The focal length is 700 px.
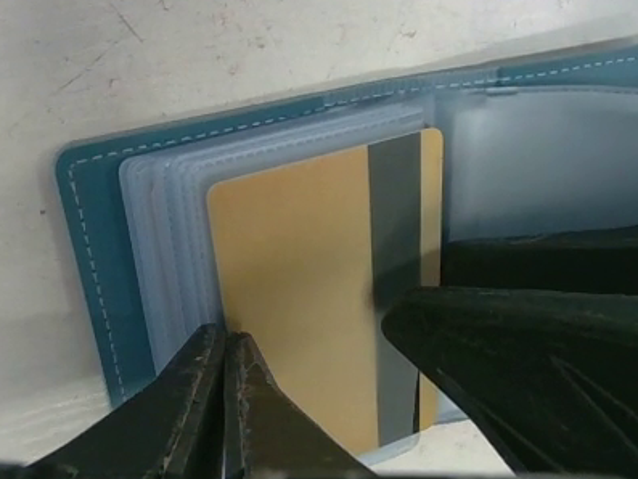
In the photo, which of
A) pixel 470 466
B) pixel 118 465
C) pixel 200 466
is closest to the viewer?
pixel 118 465

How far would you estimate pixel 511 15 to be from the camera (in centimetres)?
16.8

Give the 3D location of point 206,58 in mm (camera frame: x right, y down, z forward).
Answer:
(-23, -36, 139)

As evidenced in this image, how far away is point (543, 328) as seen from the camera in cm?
13.2

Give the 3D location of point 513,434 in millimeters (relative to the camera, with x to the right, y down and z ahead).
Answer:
(38, 39, 140)

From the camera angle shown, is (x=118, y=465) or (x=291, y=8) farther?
(x=291, y=8)

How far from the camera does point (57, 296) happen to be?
0.475 feet

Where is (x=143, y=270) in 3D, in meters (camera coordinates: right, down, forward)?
(-0.038, 0.007, 0.146)

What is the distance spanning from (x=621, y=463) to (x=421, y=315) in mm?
46

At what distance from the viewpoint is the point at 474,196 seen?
0.167 meters

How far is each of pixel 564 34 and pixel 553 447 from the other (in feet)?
0.329

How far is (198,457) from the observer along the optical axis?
0.091 meters

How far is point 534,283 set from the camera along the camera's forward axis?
0.162 metres

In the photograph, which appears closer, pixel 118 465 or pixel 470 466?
pixel 118 465

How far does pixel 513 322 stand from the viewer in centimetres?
13.6

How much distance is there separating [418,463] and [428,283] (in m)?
0.078

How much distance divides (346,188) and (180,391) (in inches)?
2.47

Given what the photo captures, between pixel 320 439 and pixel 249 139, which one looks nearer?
pixel 320 439

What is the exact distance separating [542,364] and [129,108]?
94mm

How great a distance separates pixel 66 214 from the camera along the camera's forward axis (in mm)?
137

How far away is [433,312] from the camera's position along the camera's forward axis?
0.147m

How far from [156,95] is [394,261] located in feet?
0.212

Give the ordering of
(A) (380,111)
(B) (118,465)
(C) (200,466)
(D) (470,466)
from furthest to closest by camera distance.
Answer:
(D) (470,466), (A) (380,111), (C) (200,466), (B) (118,465)
